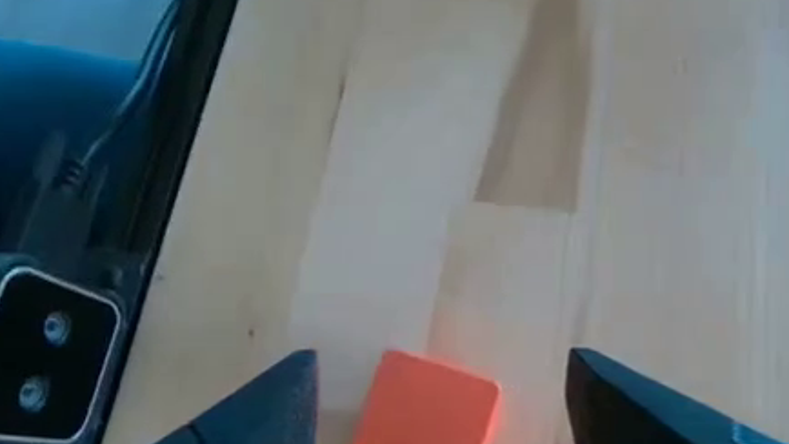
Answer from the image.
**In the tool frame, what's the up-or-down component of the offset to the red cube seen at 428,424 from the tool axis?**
Nudge it 2.5 cm down.

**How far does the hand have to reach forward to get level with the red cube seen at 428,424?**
Around 1.9 cm forward.

